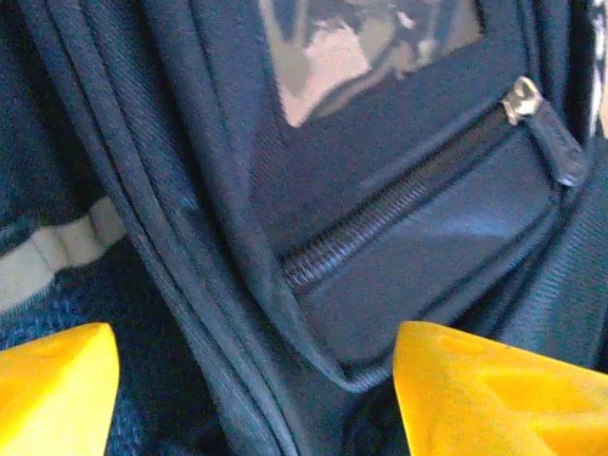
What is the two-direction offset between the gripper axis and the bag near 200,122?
left: 0.011 m, then up: 0.039 m
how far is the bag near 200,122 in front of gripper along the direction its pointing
0.020 m
